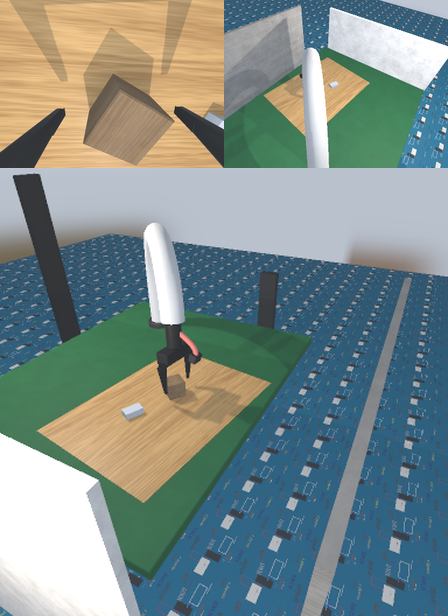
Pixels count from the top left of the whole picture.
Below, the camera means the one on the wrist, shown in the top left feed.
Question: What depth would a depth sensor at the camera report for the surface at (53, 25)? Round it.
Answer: Approximately 4 inches

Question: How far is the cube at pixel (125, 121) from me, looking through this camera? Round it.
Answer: Approximately 3 inches

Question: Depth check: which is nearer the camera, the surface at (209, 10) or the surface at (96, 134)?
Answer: The surface at (96, 134)

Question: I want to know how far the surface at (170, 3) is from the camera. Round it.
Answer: Approximately 4 inches

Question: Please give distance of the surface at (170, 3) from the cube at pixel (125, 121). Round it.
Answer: Approximately 4 inches

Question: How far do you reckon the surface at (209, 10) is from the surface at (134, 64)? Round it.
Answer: Approximately 3 inches

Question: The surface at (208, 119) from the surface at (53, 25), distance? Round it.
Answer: Approximately 8 inches

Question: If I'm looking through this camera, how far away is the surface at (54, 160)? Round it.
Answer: Approximately 6 inches

